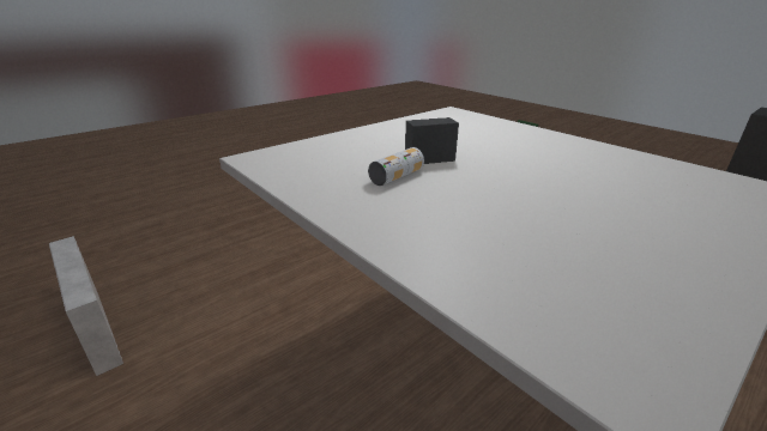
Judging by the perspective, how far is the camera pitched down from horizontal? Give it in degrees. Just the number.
28
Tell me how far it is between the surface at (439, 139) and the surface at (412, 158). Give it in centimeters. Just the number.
11
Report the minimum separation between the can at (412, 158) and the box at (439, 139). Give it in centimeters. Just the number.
1
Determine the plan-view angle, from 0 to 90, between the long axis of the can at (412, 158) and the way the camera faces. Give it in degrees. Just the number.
43
